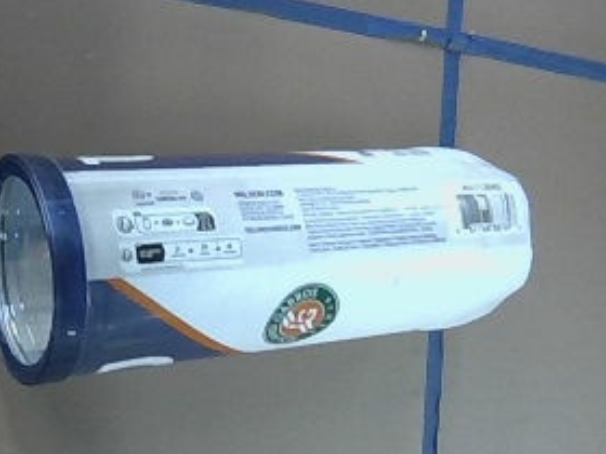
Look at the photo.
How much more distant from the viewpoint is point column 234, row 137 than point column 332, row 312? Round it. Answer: Roughly 2 in.
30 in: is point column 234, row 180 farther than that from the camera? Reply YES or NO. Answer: NO.
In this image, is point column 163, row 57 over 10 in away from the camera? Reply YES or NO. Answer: YES.
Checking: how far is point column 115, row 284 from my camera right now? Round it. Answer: Roughly 12 in.
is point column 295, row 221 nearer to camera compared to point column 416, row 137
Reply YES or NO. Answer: YES.
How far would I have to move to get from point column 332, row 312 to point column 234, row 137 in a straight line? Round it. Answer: Roughly 4 in.
